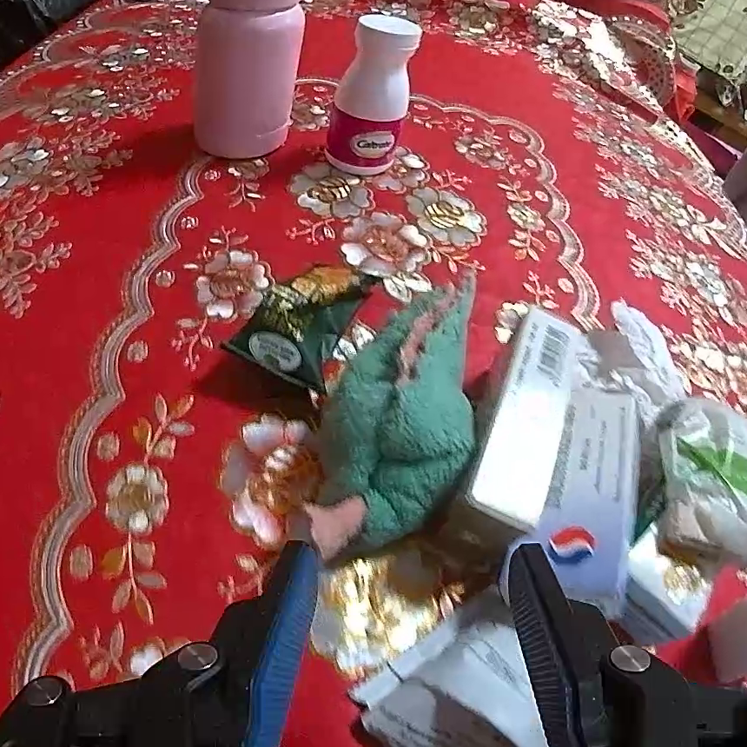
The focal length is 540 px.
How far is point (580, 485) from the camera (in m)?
0.208
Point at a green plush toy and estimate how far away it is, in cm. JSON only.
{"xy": [406, 428], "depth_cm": 18.3}
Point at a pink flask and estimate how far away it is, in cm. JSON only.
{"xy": [250, 46], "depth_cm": 24.5}
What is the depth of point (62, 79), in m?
0.339
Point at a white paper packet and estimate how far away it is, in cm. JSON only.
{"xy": [480, 723], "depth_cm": 16.0}
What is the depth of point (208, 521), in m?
0.202
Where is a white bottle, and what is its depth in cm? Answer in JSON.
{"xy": [372, 94], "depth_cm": 28.3}
